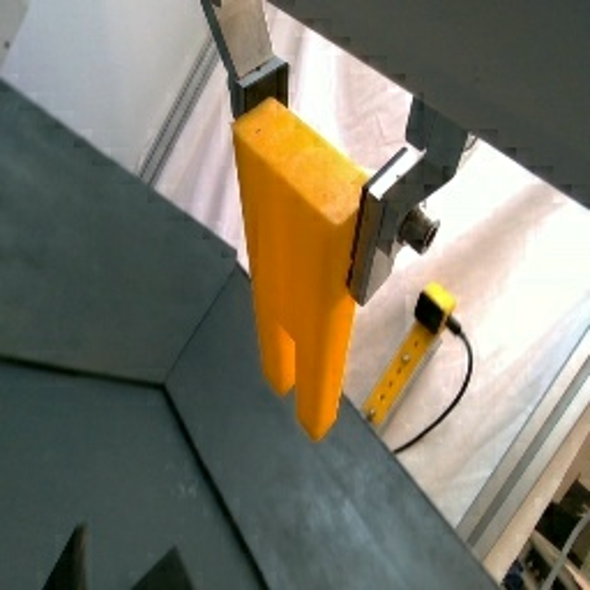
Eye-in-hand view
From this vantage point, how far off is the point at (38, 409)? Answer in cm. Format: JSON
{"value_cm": 34.2}
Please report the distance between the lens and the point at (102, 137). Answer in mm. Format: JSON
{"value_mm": 902}
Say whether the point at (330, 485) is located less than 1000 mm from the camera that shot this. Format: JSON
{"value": true}
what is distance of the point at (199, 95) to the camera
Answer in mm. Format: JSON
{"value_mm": 960}
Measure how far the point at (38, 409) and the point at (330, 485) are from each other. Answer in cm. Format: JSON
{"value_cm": 32.2}
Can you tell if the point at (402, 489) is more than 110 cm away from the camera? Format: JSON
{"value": false}
